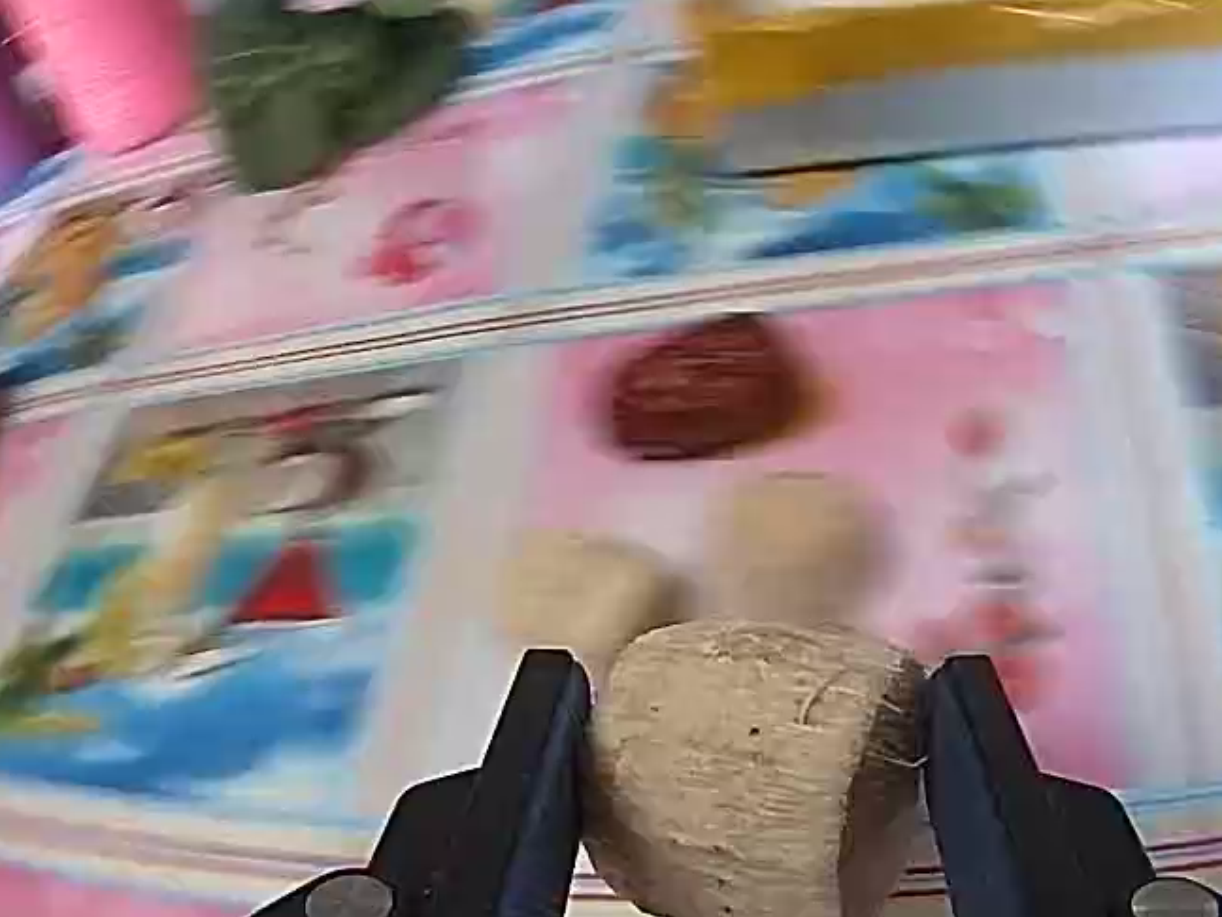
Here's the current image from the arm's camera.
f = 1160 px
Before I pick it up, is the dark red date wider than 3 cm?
Yes

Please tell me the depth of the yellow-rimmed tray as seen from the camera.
26.3 cm

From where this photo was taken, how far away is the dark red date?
24.5 cm

